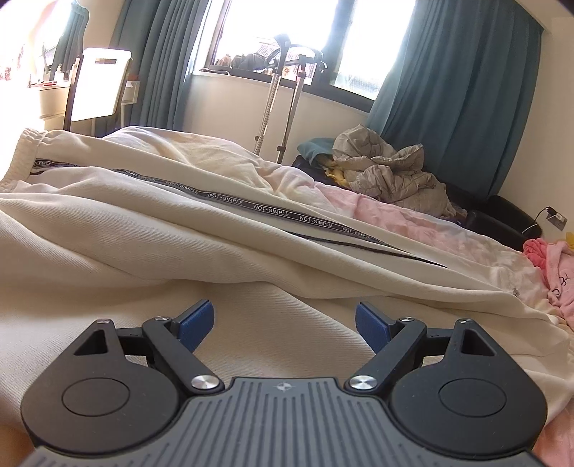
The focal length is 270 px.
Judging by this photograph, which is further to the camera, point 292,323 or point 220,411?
point 292,323

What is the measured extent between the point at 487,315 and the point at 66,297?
1.575 ft

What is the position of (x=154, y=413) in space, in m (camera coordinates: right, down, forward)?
(-0.029, 0.039, 0.046)

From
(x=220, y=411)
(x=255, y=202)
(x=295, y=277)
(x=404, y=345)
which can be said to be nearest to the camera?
(x=220, y=411)

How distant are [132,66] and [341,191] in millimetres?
1735

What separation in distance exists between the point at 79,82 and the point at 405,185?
1.549 meters

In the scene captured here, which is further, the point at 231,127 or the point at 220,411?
the point at 231,127

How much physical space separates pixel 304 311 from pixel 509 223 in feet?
6.163

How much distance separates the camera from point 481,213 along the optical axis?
41.16 inches

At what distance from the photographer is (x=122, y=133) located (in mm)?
436

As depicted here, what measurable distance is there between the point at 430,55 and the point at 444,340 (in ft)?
6.046

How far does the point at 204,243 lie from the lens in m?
0.201

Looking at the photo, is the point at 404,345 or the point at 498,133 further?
the point at 498,133

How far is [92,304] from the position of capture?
0.143m

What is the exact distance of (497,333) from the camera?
28.4cm

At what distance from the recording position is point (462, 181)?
5.291 feet

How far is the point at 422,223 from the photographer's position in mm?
586

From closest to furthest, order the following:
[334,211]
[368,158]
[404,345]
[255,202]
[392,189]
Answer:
1. [404,345]
2. [255,202]
3. [334,211]
4. [392,189]
5. [368,158]

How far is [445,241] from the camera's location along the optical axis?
0.550m

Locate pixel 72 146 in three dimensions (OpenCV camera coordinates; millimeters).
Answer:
(-271, -121, 251)

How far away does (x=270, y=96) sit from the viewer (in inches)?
46.75

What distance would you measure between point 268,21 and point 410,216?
1.708 meters

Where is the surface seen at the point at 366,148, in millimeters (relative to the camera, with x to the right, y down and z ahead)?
(433, -479, 1310)
